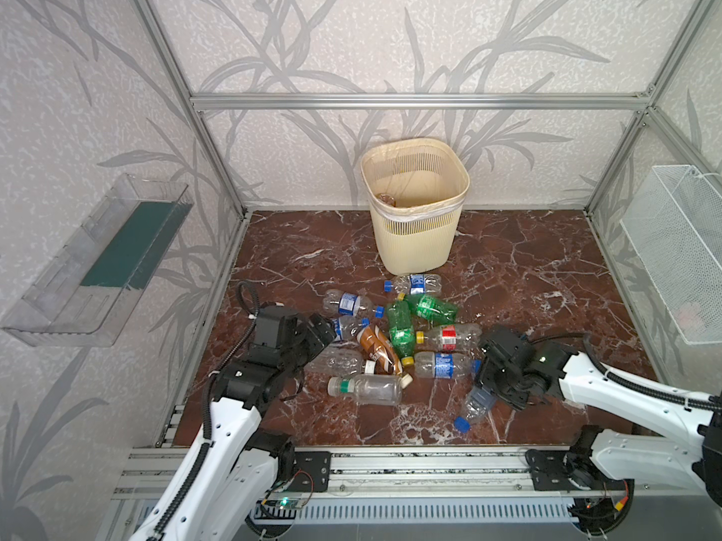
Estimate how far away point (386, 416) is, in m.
0.827
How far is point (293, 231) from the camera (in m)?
1.184
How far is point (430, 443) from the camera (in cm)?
79.1
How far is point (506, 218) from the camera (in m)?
1.221
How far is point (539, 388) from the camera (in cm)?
58.5
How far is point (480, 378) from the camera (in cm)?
74.3
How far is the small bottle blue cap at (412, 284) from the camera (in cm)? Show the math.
Edge pixels: (383, 284), (442, 284)
True size ~ 16.5 cm
Size in pixels = 442 - 383 = 59 px
Focal length ~ 370 px
Distance from the camera = focal length * true size / size in pixels = 370 * 16.5 / 59 = 103.5 cm
